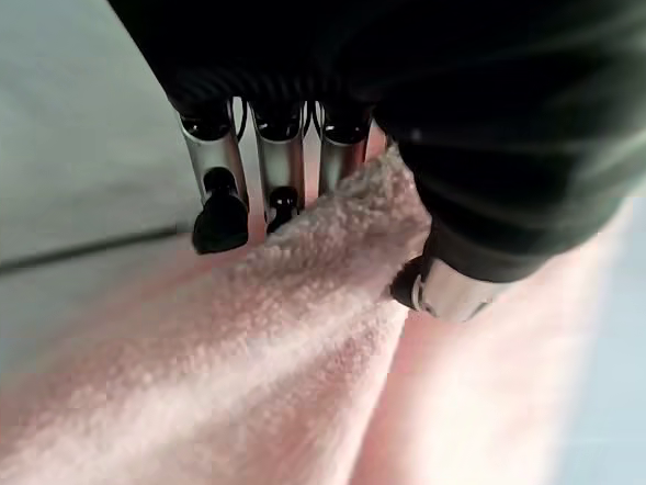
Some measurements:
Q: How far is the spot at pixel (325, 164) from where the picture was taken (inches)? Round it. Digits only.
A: 6
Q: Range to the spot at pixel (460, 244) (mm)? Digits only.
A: 77
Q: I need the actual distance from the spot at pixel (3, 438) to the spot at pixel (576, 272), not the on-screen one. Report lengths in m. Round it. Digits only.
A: 0.33
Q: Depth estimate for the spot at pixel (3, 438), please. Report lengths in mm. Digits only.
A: 130
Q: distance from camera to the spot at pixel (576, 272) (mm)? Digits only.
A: 238
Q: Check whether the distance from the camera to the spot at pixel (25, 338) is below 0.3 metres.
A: yes
